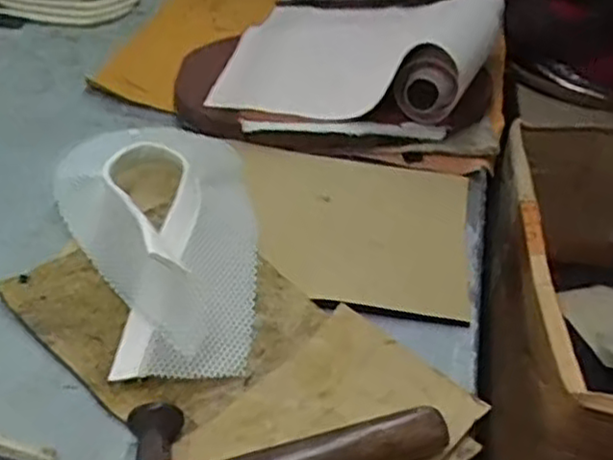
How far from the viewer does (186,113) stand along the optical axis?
26.99 inches

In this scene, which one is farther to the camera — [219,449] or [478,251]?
[478,251]

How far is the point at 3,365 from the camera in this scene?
46.9cm

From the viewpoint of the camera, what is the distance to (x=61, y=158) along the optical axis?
2.066ft

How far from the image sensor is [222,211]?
0.561m

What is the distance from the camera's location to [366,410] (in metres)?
0.434

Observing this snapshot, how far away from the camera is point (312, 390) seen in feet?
1.462

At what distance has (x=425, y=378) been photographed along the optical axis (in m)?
0.447

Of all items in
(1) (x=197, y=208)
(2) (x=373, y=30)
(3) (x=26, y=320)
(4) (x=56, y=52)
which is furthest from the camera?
(2) (x=373, y=30)

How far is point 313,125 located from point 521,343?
26.9 cm

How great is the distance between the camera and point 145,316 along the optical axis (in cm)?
47.6

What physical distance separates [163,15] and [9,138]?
0.307 meters

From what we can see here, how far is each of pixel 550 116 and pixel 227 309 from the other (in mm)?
972

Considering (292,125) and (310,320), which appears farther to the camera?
(292,125)

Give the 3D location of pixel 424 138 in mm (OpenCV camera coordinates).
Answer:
(109, -85, 666)

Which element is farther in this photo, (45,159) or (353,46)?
(353,46)

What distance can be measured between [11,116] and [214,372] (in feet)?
1.231

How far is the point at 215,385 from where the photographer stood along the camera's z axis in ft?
1.482

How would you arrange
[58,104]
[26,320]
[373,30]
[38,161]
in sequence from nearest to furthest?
[26,320]
[38,161]
[58,104]
[373,30]

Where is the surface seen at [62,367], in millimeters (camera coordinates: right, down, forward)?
(-155, 87, 461)

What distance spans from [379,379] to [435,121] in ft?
0.985

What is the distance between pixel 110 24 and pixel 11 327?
0.503 metres

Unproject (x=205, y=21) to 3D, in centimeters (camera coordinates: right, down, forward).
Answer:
(-12.5, -25.8, 89.7)
